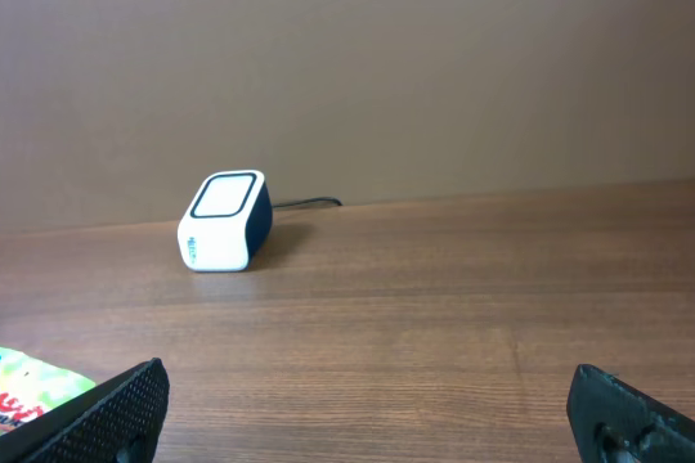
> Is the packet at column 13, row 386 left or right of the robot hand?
Left
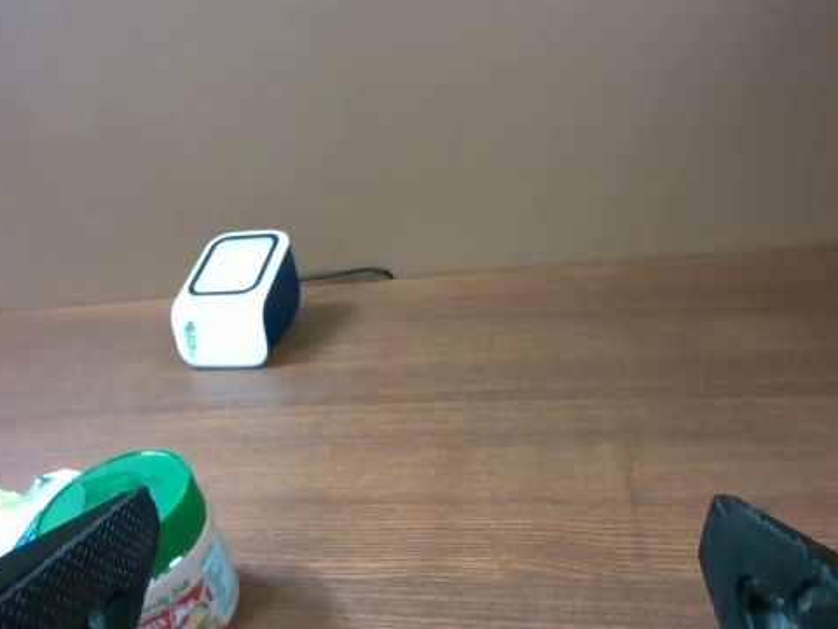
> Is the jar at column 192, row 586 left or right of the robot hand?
Left
